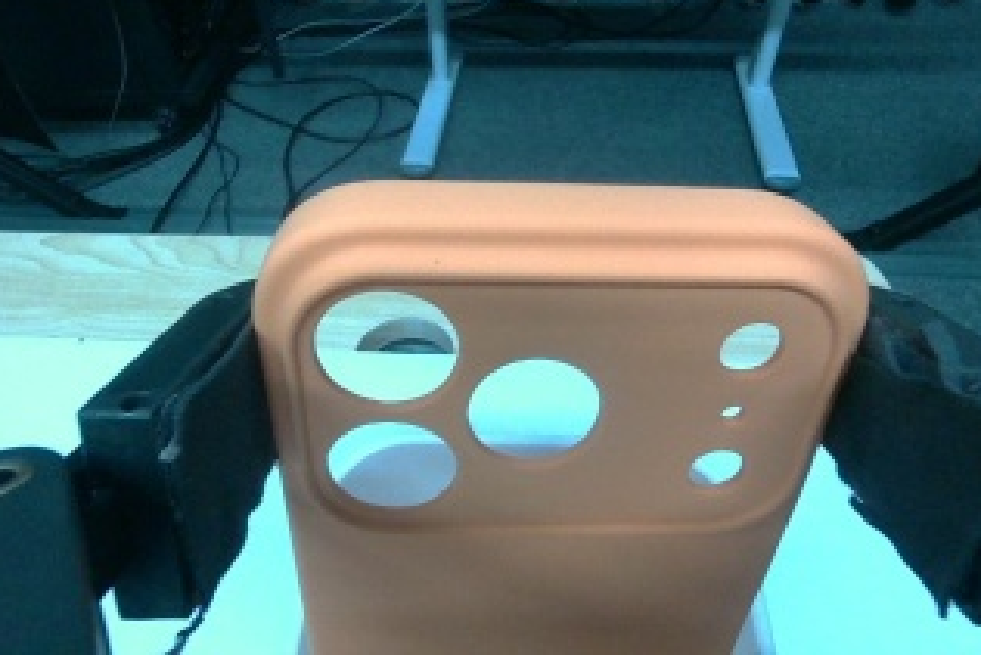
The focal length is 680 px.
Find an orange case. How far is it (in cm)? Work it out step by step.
Position in the image: (575, 554)
Opposite edges: (274, 419), (824, 419)
Apparent size = 824 - 274 = 550 px
Real size ≈ 6.9 cm
Distance from the camera = focal length × real size / apparent size = 680 × 6.9 / 550 = 8.5 cm
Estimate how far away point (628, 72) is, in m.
1.70
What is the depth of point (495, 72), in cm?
172.0
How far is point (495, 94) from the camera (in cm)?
164.6
